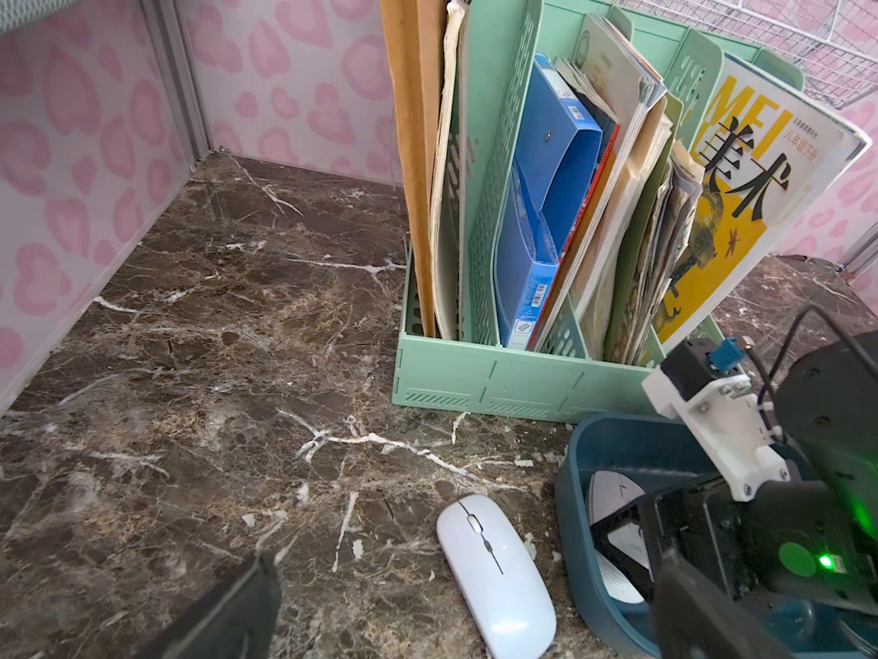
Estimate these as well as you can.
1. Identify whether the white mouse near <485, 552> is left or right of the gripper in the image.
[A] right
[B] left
A
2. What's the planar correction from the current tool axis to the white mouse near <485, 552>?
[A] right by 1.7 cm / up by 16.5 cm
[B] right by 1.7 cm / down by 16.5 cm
B
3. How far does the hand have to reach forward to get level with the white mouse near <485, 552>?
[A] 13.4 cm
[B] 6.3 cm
A
